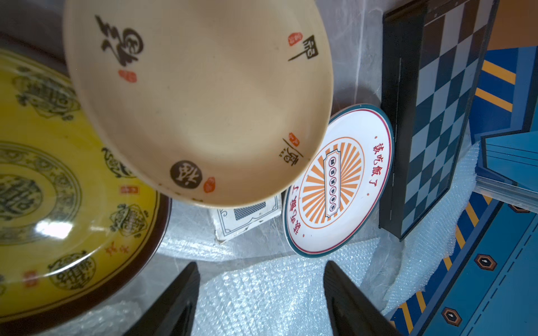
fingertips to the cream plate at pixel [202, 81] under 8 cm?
No
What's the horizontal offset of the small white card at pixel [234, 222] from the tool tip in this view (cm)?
2.3 left
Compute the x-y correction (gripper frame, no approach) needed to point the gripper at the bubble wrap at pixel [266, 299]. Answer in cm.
0.4 right; 16.6 down
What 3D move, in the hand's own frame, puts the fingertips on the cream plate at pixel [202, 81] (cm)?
3.9 left; 7.9 up; 6.9 forward
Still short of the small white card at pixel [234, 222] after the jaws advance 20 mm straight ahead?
Yes
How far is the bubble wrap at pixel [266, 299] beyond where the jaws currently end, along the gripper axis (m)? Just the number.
0.081
